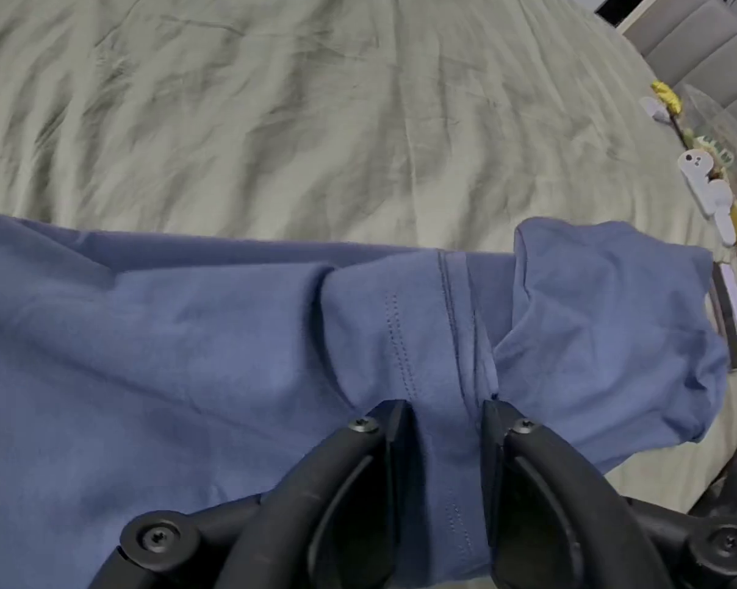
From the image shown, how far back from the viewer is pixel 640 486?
169 mm

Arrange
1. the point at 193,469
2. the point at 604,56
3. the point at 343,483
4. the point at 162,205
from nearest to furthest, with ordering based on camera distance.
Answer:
the point at 343,483, the point at 193,469, the point at 162,205, the point at 604,56

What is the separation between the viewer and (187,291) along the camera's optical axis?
0.403 feet

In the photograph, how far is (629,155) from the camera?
321 millimetres

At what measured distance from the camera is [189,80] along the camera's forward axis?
6.09 inches

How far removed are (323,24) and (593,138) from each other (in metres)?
0.30

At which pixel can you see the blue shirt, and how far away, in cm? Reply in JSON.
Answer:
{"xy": [177, 354], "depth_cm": 11.6}

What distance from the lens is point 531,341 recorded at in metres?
0.15

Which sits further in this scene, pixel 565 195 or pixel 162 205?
pixel 565 195

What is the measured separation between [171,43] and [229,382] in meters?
0.20

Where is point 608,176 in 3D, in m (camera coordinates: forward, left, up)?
(0.276, -0.238, 0.116)

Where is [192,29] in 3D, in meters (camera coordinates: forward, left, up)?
(0.165, 0.126, 0.161)

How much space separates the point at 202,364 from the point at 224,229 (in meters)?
0.06

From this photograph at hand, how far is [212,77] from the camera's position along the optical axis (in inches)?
6.31

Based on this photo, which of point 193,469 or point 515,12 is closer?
point 193,469

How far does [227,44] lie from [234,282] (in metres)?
0.16

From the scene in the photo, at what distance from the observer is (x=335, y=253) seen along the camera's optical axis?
0.15 m

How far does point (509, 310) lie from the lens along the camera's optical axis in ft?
0.51
